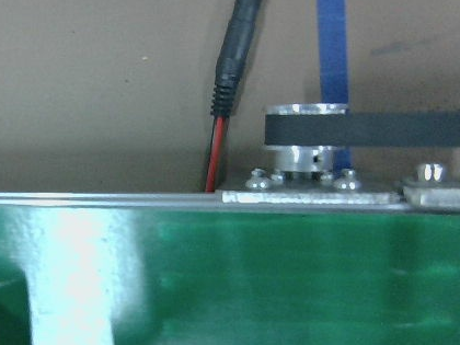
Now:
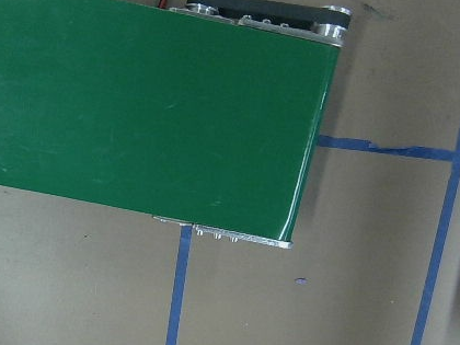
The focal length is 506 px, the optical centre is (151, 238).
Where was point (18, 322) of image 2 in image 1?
out of view
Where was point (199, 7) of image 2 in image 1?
[297, 151]
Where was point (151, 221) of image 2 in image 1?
out of view
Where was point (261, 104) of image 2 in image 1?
out of view
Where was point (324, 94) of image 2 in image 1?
out of view
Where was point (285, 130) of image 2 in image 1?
out of view
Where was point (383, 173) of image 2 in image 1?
out of view
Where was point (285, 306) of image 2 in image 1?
out of view
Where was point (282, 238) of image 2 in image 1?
out of view
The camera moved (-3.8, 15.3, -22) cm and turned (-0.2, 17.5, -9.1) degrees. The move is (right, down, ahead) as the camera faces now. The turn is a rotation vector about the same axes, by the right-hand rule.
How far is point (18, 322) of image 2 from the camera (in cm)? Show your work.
Match in image 1: out of view, so can't triangulate
Estimated depth ≈ 48.5 cm
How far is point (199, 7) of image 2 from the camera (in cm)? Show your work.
Match in image 1: (297, 151)
Lens distortion: small
Corrected for the turn = (297, 151) rotated by (0.2, -17.5, 9.1) degrees = (151, 164)
Shift in y = 164 − 7 = 157 px
Pixels from centre = 164 − 238 = -74 px
Depth = (focal length × move down − pixels from centre × move ahead) / shift = (506 × 15.3 − (-74) × (-22)) / 157 = (7741.8 − 1628) / 157 = 6113.8 / 157 = 38.9 cm
